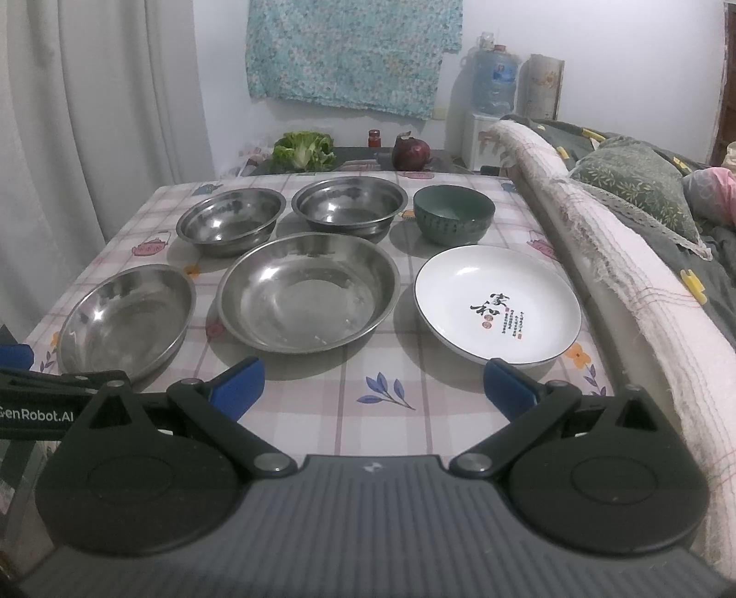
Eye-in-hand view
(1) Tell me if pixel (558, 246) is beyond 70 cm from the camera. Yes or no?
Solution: No.
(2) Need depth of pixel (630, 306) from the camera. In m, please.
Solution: 0.307 m.
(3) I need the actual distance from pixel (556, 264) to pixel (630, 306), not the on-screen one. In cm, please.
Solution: 15.6 cm.
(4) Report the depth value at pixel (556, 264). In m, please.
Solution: 0.452 m.
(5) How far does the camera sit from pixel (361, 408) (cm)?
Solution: 27.7 cm.
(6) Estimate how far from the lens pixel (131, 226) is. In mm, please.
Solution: 544 mm.
